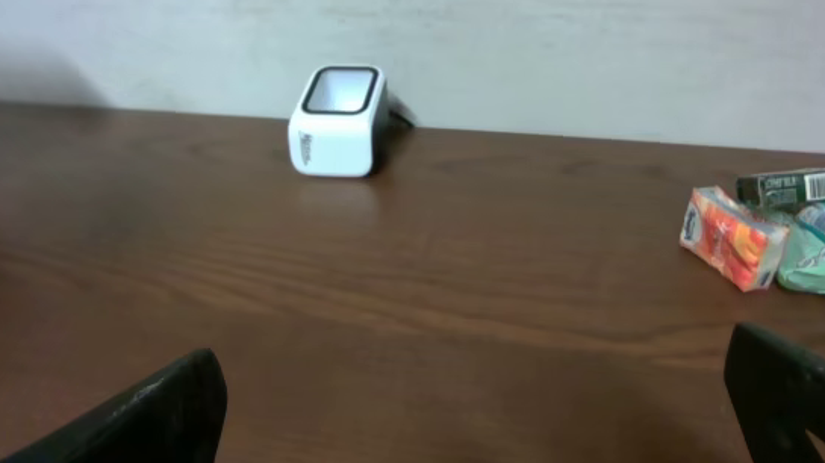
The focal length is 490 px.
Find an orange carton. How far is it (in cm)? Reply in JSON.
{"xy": [740, 242], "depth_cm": 34.8}
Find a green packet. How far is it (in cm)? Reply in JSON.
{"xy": [815, 271], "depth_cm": 34.3}
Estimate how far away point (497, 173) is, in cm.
52.9
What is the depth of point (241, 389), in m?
0.291
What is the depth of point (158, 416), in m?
0.072
